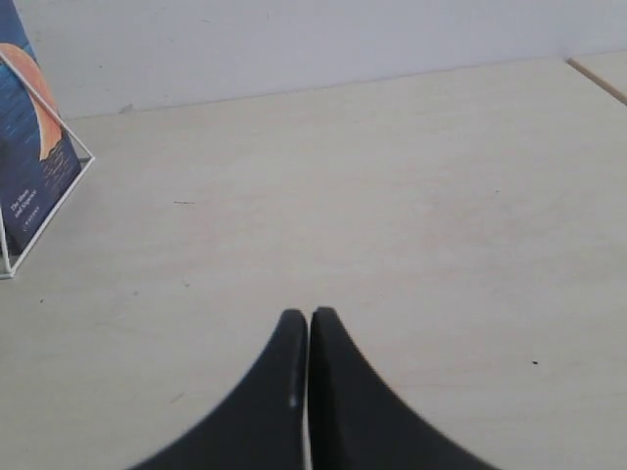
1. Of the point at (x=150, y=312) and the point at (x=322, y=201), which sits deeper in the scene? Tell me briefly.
The point at (x=322, y=201) is further away.
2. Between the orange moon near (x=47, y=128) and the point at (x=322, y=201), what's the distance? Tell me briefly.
Somewhere around 279 mm.
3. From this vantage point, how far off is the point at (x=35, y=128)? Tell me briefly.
It's 455 mm away.
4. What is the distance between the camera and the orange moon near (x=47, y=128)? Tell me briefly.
The camera is 475 mm from the orange moon near (x=47, y=128).
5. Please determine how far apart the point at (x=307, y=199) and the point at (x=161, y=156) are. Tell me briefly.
The distance is about 200 mm.
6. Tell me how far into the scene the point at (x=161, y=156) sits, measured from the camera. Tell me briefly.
I'd say 548 mm.
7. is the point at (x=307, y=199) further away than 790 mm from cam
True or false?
False.
